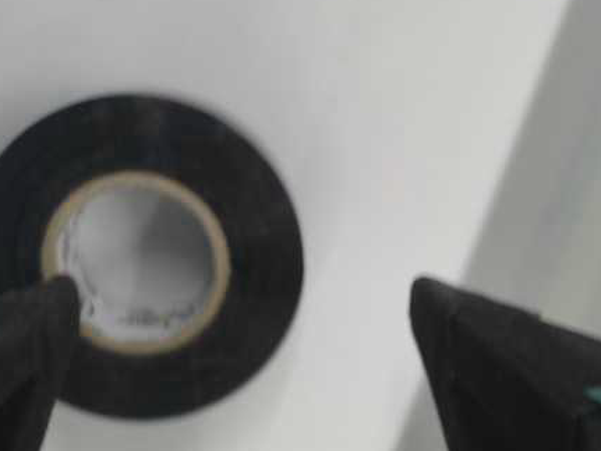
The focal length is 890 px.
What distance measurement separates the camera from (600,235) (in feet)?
0.64

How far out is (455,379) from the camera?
0.14 meters

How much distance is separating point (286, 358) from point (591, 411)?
11.2cm

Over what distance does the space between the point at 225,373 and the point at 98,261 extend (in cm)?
3.6

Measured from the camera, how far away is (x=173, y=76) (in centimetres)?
19.4

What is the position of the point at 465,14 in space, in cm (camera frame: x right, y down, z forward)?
(3.5, -4.5, 19.7)

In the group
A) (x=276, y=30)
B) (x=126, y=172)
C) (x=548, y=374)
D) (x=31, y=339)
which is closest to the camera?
(x=548, y=374)

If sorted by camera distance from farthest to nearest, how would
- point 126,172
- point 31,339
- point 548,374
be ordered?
point 126,172 → point 31,339 → point 548,374

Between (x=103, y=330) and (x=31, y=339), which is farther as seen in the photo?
(x=103, y=330)

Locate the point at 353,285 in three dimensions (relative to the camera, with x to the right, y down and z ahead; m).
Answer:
(0.012, 0.014, 0.205)

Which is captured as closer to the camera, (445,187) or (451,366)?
(451,366)

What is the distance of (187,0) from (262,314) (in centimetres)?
7.0

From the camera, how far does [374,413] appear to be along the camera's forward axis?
210 millimetres

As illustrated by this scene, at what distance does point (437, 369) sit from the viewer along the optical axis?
151 millimetres

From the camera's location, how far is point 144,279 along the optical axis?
190 mm

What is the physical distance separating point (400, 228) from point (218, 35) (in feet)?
0.19

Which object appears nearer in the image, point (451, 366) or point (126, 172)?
point (451, 366)

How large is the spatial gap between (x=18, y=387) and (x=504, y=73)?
124 millimetres

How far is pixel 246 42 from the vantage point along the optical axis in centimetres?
19.5

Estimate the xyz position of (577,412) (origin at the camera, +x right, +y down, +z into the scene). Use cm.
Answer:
(3.1, 2.1, 10.2)

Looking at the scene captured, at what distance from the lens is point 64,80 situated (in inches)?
7.61

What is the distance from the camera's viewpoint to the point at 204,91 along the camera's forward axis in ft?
0.64

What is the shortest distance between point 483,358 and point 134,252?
0.09 meters
